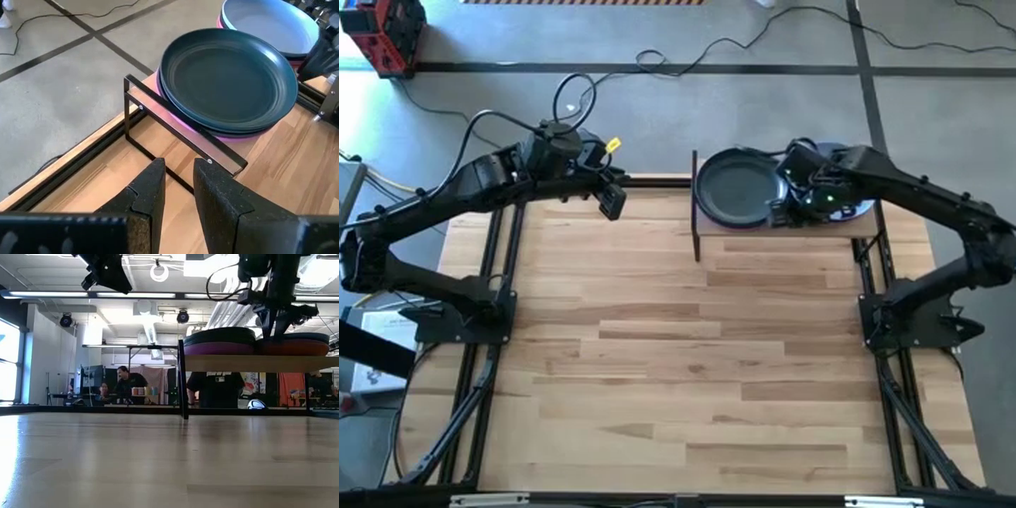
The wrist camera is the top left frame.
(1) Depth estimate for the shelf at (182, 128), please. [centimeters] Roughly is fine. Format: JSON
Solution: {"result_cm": 33}
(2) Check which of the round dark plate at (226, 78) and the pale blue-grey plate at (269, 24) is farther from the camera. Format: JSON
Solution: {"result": "pale blue-grey plate"}
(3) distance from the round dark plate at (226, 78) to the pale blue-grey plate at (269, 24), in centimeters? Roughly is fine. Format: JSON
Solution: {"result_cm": 21}
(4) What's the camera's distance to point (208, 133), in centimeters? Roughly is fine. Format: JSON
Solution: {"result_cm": 29}
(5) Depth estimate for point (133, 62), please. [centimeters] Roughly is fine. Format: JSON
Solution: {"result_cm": 193}
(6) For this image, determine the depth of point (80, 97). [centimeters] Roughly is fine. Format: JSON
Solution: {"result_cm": 160}
